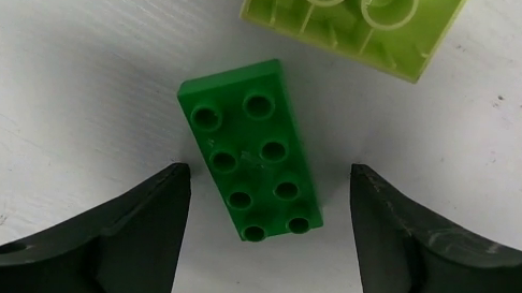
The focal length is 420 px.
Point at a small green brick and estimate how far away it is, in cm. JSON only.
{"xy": [237, 110], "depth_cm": 12.7}
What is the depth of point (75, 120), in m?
0.141
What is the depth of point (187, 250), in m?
0.173
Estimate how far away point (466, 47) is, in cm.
12.6
